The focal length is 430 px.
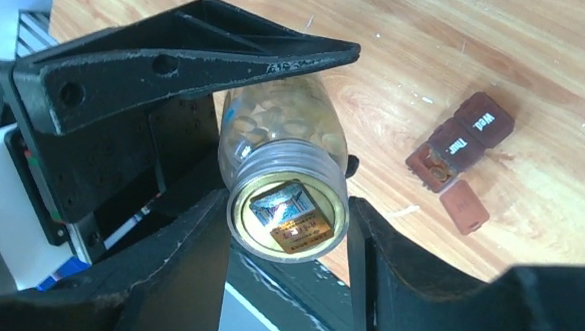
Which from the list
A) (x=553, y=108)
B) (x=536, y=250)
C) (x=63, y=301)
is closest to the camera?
(x=63, y=301)

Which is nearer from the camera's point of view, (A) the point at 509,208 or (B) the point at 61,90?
(B) the point at 61,90

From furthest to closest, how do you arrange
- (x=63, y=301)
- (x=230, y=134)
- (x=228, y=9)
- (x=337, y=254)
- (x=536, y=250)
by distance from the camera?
(x=337, y=254)
(x=536, y=250)
(x=228, y=9)
(x=230, y=134)
(x=63, y=301)

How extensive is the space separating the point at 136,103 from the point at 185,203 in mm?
58

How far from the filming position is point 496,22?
0.316 m

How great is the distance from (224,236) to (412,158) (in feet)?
0.834

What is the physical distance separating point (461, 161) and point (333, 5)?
6.99 inches

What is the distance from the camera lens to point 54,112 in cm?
13.1

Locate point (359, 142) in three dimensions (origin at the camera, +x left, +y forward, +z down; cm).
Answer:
(-6.4, 40.6, -2.2)

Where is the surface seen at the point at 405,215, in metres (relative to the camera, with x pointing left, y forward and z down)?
(-0.106, 0.401, 0.046)

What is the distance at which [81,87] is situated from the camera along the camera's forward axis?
13.6 centimetres

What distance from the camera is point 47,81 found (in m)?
0.126

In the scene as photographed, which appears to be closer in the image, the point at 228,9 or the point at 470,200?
the point at 228,9

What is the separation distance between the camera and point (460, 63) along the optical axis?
0.338 metres

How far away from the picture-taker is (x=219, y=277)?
0.426 ft

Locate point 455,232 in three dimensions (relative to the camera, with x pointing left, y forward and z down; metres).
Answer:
(-0.144, 0.379, 0.059)

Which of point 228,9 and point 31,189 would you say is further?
point 228,9

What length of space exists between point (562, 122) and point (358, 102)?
16.5 centimetres

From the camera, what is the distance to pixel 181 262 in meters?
0.094

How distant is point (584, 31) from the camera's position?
288 mm

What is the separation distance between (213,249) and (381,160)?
0.972 ft

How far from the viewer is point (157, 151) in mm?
193
